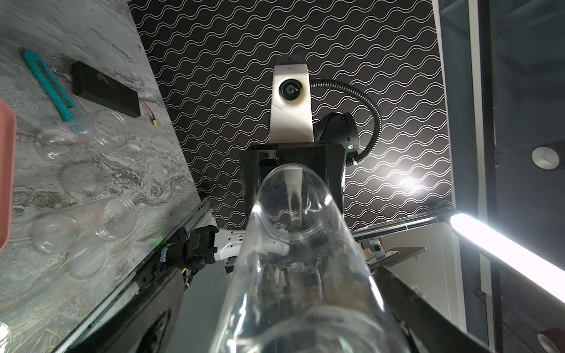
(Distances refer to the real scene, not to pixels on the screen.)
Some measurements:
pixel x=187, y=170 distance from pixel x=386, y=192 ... 760mm
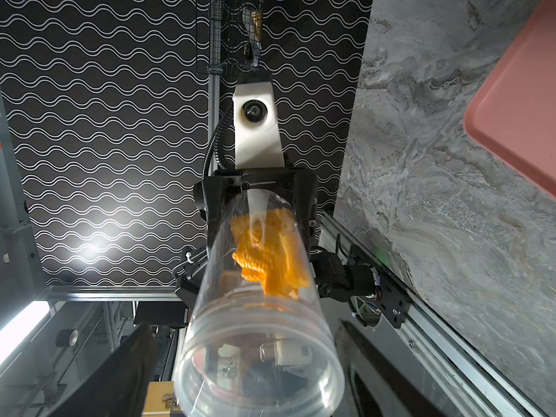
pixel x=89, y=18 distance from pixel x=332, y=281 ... 807mm
